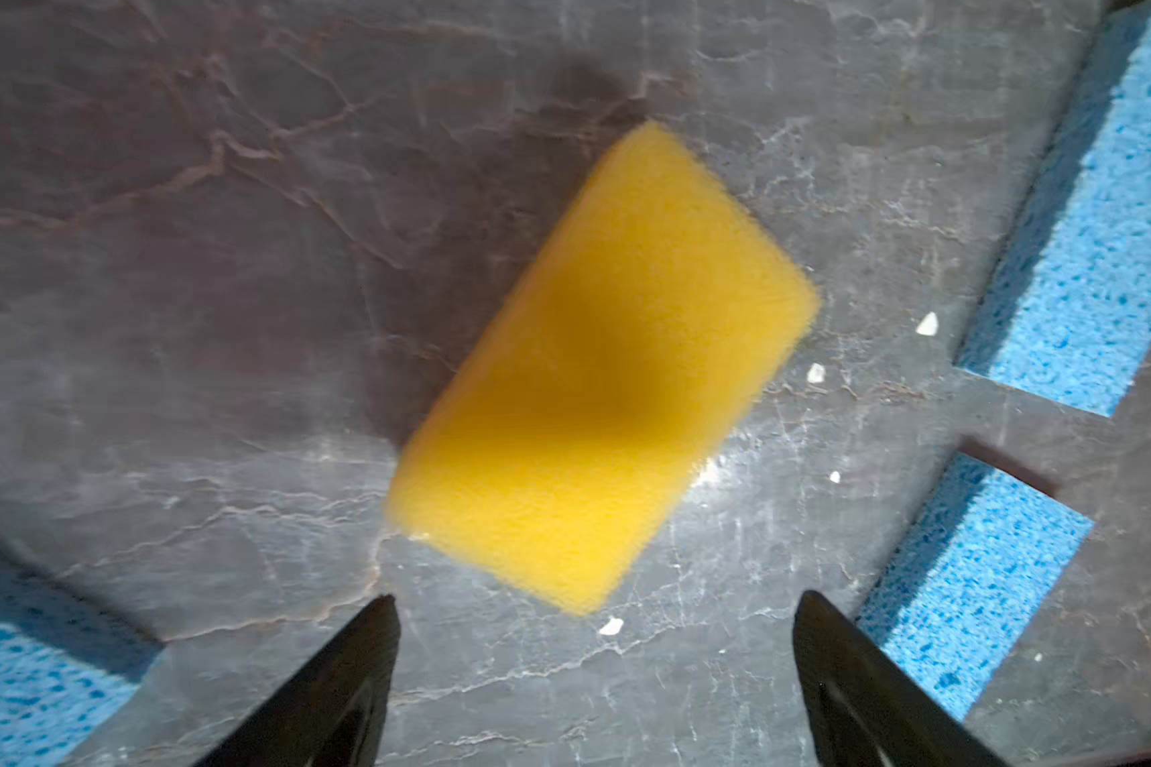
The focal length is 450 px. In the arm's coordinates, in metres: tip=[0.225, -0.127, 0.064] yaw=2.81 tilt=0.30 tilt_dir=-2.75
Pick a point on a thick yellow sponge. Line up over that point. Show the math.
Thick yellow sponge: pixel (661, 307)
Going straight down, the gripper lands at: (566, 533)
Offset right in the image ~ 0.024 m
Offset up in the image ~ 0.056 m
Image right, in the arm's axes = (cos(yaw), sin(yaw)) = (cos(2.81), sin(2.81)) = (-0.946, 0.326)
Image up, in the arm's axes = (-sin(yaw), cos(yaw)) = (-0.326, -0.946)
Move = offset right * image right + offset up * image up = 0.024 * (-0.946, 0.326) + 0.056 * (-0.326, -0.946) = (-0.041, -0.045) m
Goal = tip + move = (0.225, -0.127) + (-0.041, -0.045) = (0.184, -0.172) m
Length of the move = sqrt((-0.041)**2 + (-0.045)**2) = 0.061 m
Lined up before moving (within 0.02 m)? 0.061 >= 0.02, so no
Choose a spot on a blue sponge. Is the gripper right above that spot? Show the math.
Blue sponge: pixel (1050, 304)
Going straight down, the gripper lands at: (566, 533)
Offset right in the image ~ 0.177 m
Offset up in the image ~ 0.048 m
Image right, in the arm's axes = (cos(yaw), sin(yaw)) = (cos(2.81), sin(2.81)) = (-0.946, 0.326)
Image up, in the arm's axes = (-sin(yaw), cos(yaw)) = (-0.326, -0.946)
Move = offset right * image right + offset up * image up = 0.177 * (-0.946, 0.326) + 0.048 * (-0.326, -0.946) = (-0.183, 0.012) m
Goal = tip + move = (0.225, -0.127) + (-0.183, 0.012) = (0.042, -0.115) m
Length of the move = sqrt((-0.183)**2 + 0.012**2) = 0.183 m
Lined up (within 0.02 m)? 0.183 >= 0.02, so no
